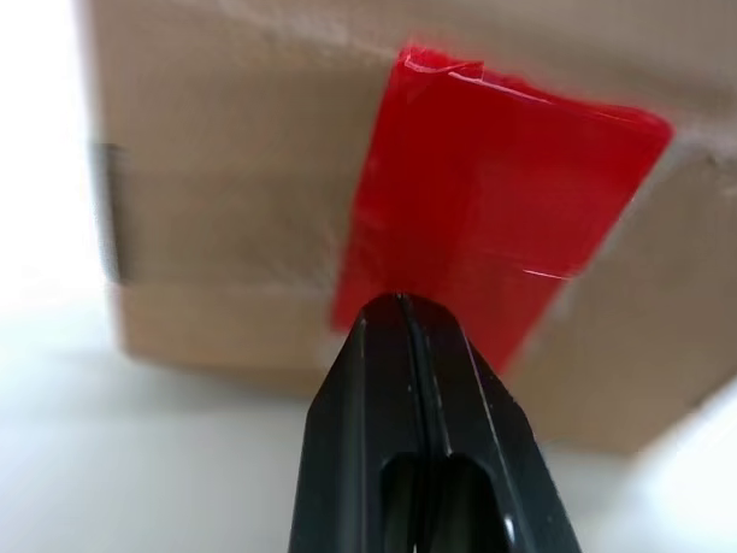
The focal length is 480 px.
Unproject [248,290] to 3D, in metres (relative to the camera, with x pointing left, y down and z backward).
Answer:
(0.025, 0.003, -0.100)

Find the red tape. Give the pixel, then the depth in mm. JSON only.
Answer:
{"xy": [489, 241], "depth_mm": 87}

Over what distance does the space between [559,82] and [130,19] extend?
6.6cm

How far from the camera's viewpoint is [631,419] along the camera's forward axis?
0.374ft

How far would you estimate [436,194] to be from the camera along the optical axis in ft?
0.27

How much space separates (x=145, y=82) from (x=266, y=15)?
0.02 m

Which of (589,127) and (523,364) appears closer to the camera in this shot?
(589,127)

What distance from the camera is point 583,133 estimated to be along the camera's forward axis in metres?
0.07

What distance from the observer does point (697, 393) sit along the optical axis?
0.11 m

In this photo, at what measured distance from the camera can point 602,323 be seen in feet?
0.32

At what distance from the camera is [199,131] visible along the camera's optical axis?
0.269 ft

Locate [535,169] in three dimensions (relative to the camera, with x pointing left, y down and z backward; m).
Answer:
(-0.027, -0.018, -0.079)

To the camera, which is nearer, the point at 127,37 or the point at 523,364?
the point at 127,37

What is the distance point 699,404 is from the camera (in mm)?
110

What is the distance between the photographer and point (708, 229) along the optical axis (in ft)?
0.28

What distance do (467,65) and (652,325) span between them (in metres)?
0.07

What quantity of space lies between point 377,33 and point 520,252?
45mm
